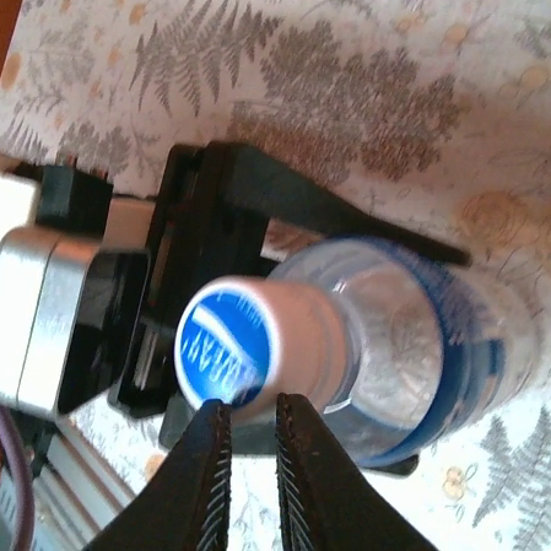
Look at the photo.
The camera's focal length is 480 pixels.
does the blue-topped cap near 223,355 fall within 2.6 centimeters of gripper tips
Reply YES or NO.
YES
